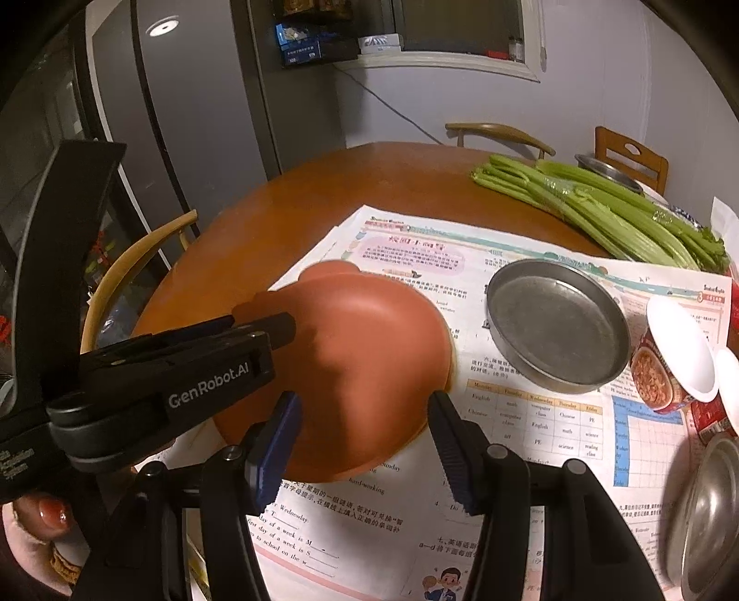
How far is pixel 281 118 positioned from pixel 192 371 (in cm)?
97.7

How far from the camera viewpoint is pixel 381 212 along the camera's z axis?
13.51 inches

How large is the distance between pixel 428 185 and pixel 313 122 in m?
0.84

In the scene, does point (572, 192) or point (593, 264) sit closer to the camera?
point (593, 264)

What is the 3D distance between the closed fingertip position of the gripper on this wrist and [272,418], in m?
0.05

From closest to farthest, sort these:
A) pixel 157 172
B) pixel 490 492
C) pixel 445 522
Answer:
pixel 490 492 < pixel 445 522 < pixel 157 172

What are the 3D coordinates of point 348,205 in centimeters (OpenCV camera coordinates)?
(-2.5, -16.1, 36.6)

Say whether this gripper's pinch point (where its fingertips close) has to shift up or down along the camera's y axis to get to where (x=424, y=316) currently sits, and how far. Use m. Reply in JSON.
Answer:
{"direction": "up", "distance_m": 0.041}

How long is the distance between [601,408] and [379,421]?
0.17m

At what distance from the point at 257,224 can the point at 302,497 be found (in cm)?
34.7

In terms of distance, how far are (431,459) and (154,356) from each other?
152 mm

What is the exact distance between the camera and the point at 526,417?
15.8 cm

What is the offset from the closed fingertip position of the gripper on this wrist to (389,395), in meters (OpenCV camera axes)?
(0.012, 0.008, 0.039)

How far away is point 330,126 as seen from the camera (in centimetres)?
104.8

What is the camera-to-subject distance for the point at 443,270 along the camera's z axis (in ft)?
0.85

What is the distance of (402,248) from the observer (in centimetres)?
28.7

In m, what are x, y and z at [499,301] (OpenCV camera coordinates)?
(0.114, -0.019, 0.225)

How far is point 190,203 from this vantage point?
0.92 meters

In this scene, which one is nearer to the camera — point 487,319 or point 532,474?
point 532,474

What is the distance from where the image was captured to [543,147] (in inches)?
32.09

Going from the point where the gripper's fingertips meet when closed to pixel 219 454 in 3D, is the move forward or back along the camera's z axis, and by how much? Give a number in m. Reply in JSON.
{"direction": "back", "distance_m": 0.057}

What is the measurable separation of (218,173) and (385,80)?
83.8 cm

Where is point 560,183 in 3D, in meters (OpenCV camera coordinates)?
(0.271, -0.195, 0.293)

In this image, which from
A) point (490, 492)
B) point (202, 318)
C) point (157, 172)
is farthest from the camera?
point (157, 172)

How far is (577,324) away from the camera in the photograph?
200mm

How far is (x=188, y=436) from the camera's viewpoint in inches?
6.56

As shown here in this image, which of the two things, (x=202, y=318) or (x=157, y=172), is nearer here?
(x=202, y=318)
